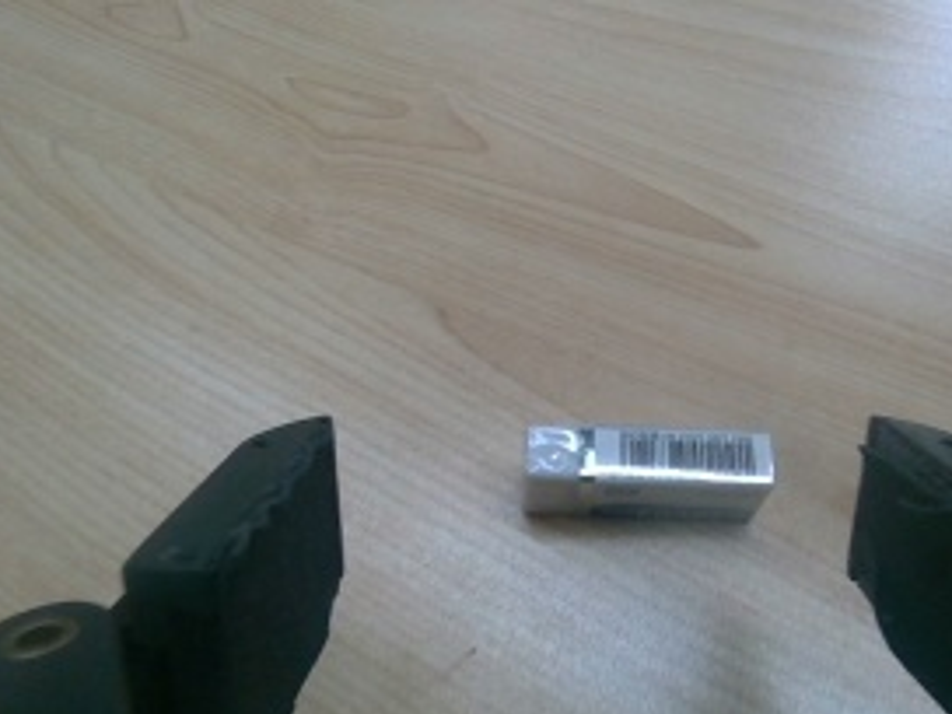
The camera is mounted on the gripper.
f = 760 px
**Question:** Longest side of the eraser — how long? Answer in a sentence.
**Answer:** I'd say 1.7 in.

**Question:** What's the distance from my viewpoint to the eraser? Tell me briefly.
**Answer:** Close to 5.1 in.

